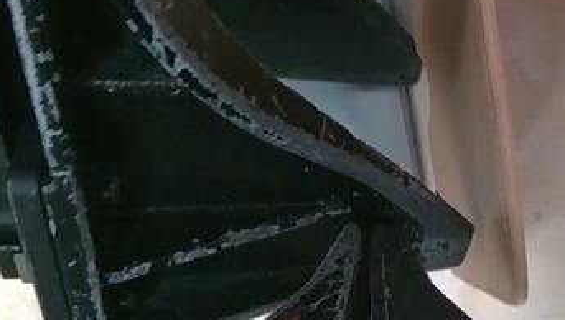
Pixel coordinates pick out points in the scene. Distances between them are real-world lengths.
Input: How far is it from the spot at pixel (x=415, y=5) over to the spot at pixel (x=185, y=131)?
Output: 11.3 cm
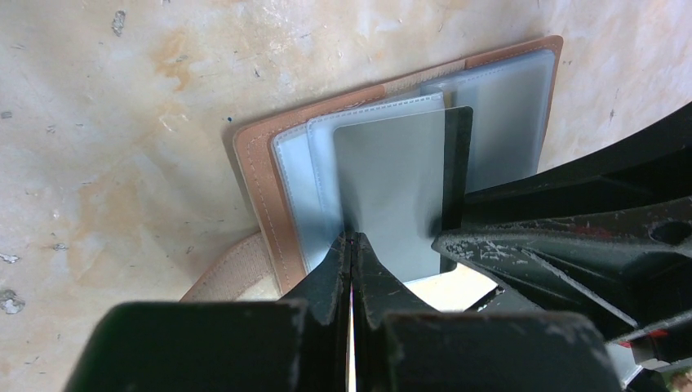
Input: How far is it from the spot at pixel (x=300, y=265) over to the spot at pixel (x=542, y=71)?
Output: 13.8 cm
